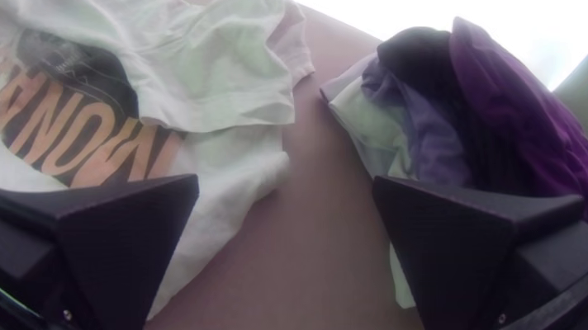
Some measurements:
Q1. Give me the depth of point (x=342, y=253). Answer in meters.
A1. Roughly 0.257 m from the viewpoint.

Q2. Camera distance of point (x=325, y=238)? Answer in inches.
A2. Point (x=325, y=238) sits about 10.2 in away.

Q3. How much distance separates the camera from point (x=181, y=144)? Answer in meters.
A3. Roughly 0.258 m from the viewpoint.

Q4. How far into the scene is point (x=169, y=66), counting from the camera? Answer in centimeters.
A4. Somewhere near 26.6 cm.

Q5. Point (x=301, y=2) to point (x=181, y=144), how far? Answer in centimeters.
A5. roughly 33.3 cm

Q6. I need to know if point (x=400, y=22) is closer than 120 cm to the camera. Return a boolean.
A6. true

